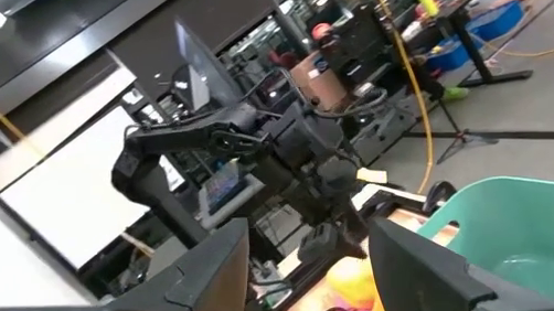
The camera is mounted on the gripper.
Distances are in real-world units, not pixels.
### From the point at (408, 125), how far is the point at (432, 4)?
Close to 1.06 m.

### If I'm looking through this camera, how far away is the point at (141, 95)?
Around 3.32 m.

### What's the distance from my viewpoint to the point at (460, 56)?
Approximately 3.66 m.

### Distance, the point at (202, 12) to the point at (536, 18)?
The distance is about 3.34 m.

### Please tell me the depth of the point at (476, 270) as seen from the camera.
It's 0.07 m away.

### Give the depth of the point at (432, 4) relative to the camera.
It's roughly 2.85 m from the lens.

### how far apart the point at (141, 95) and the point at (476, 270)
Close to 3.54 m.

